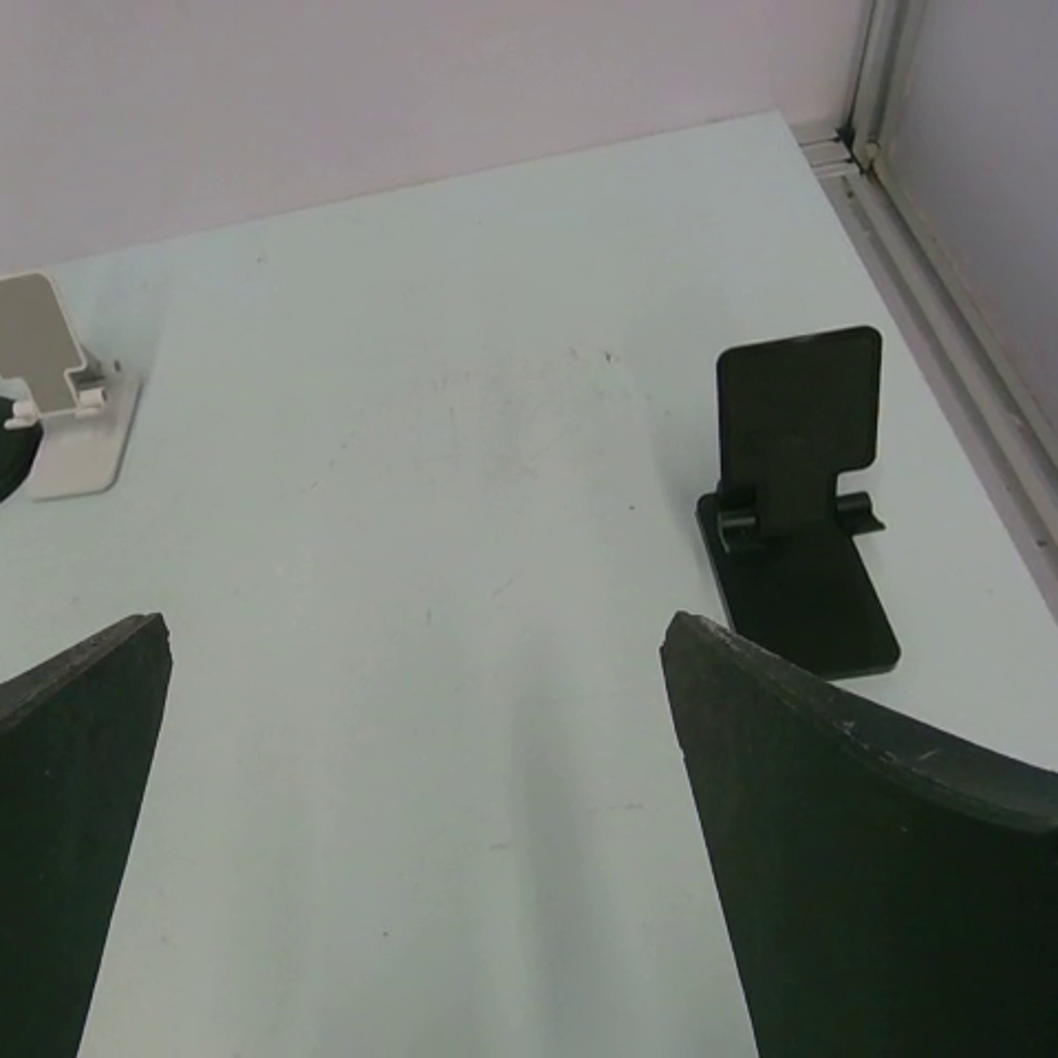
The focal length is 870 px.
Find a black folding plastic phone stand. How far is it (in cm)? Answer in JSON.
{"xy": [799, 397], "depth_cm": 36.9}
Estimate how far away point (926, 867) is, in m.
0.072
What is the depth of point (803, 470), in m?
0.386
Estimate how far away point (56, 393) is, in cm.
57.1
